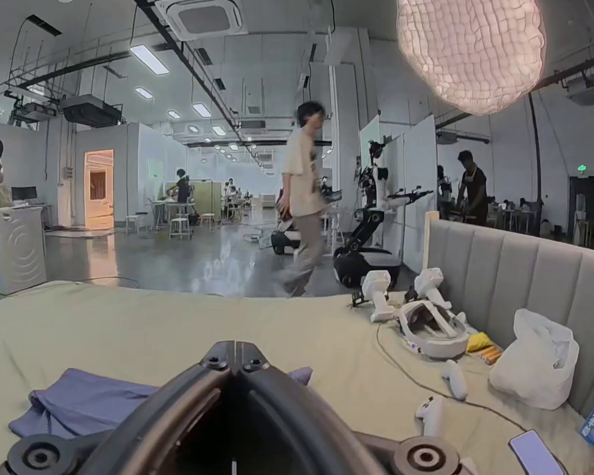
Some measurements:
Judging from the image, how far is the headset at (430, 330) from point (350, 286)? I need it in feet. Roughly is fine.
~7 feet

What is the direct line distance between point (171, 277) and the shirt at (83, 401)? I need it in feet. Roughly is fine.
Close to 9 feet.

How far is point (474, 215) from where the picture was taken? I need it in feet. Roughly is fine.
That's 12 feet.

